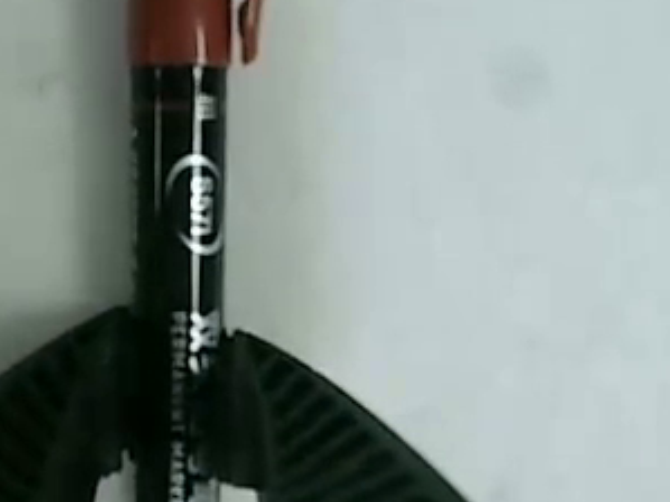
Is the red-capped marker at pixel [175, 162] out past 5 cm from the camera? Yep.
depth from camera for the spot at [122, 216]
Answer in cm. Approx. 13.5 cm.
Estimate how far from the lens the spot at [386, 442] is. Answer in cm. Approx. 10.7 cm.
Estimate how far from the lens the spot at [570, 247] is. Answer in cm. Approx. 14.8 cm.
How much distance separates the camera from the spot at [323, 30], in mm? Approx. 136 mm.
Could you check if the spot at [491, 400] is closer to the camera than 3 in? Nope.
